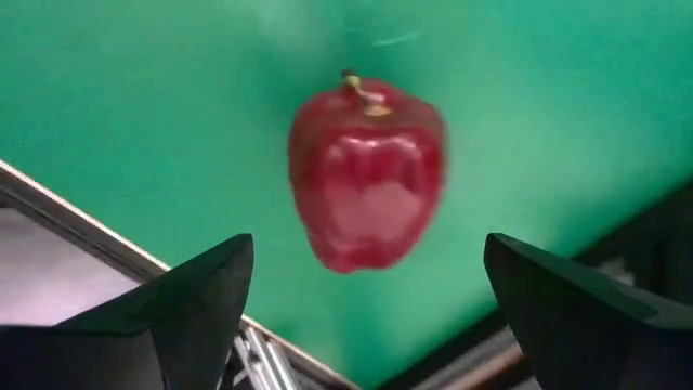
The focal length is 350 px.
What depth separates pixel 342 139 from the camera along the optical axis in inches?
5.09

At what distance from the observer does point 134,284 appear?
232mm

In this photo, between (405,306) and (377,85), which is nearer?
(377,85)

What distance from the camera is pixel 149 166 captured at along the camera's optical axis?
197mm

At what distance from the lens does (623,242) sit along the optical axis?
213mm

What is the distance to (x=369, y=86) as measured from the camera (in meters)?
0.143

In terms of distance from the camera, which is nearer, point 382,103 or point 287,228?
point 382,103

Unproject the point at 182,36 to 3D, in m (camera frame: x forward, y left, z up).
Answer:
(0.164, 0.076, 0.074)

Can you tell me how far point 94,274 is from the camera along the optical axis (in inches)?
8.98

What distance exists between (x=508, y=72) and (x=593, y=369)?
145mm

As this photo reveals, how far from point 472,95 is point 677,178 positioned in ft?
0.437

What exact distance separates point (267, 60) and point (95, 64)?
0.085 m

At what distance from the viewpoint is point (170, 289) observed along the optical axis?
7.0 centimetres

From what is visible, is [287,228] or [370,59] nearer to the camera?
[370,59]

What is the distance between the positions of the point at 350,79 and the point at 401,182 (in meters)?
0.048

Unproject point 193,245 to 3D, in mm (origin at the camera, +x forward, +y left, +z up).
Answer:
(223, 96, -32)

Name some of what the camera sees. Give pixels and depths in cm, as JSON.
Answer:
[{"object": "red apple", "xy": [368, 172], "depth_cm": 13.3}]

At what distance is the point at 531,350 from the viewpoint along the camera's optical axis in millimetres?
86
